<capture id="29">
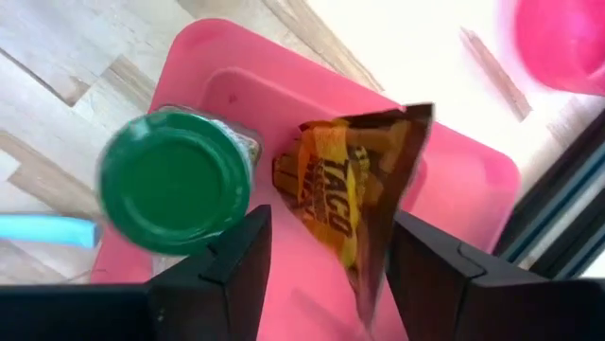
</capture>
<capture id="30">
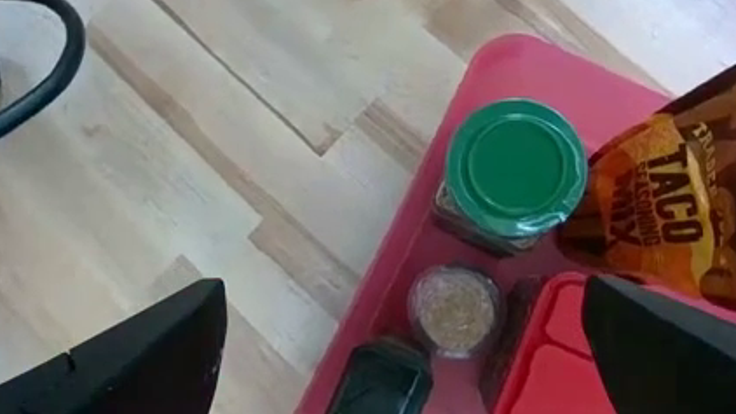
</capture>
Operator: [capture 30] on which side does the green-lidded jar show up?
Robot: right
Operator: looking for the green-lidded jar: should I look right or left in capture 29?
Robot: left
